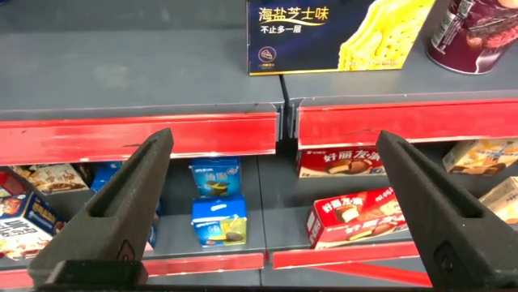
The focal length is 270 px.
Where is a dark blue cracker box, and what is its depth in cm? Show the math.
Location: (218, 221)
Endpoints: (192, 224), (246, 219)
Apparent size = √((246 − 192)² + (224 − 219)²) = 54 px
Actual size ≈ 9.5 cm
Depth = focal length × actual size / apparent size = 270 × 9.5 / 54 = 47.5 cm
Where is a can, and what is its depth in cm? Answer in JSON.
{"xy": [475, 36], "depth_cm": 24.4}
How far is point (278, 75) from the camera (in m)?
0.264
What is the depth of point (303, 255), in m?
0.557
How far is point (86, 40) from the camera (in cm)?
29.8
